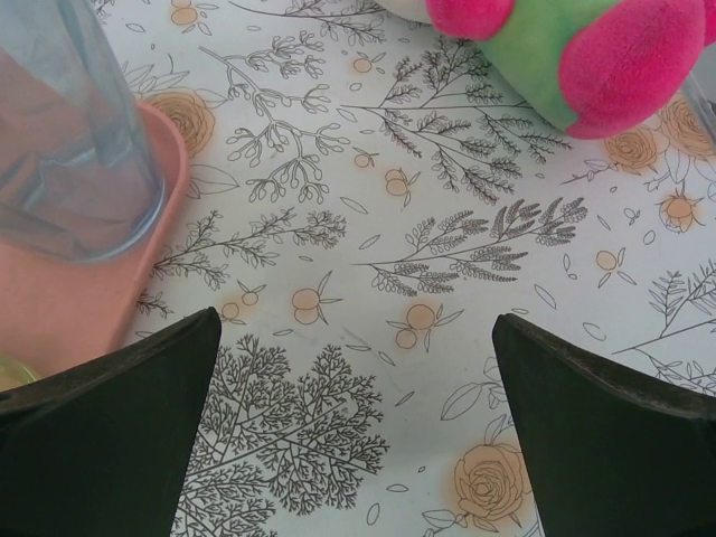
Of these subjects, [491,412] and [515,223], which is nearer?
[491,412]

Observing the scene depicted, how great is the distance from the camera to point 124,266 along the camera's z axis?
174 mm

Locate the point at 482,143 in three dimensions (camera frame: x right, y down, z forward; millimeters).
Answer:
(59, -59, 211)

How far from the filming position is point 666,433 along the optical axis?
0.217ft

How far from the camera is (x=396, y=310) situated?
7.17 inches

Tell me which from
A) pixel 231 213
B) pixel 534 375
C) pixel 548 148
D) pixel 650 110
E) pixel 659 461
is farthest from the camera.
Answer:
pixel 548 148

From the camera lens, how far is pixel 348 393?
17.1cm

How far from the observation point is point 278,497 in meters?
0.157

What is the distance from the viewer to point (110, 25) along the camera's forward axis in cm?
21.7

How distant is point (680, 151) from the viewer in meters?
0.218

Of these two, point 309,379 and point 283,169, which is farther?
point 283,169

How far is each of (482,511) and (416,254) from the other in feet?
0.335

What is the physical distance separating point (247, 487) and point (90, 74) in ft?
0.459

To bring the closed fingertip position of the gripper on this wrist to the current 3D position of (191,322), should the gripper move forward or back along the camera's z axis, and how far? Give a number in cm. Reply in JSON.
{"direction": "back", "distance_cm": 1.9}

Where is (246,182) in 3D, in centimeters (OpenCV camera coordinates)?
(-5.0, -3.7, 19.5)

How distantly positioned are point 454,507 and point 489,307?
0.257 feet

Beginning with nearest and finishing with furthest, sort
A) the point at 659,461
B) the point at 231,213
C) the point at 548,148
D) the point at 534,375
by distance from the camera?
the point at 659,461
the point at 534,375
the point at 231,213
the point at 548,148

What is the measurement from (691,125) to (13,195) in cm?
28.9

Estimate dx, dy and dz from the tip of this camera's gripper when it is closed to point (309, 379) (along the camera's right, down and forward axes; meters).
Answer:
(-0.018, 0.025, 0.022)

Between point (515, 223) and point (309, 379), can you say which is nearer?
point (309, 379)

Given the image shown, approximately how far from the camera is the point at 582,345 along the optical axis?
0.602 ft

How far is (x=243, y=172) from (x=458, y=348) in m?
0.120

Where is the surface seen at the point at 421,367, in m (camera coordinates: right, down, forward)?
(0.024, 0.040, 0.176)

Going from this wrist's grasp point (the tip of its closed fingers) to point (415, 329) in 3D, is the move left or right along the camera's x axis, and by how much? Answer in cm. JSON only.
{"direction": "right", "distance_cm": 2.4}

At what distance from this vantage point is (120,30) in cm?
21.6

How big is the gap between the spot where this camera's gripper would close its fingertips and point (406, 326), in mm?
38

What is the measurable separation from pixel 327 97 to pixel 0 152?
0.462ft
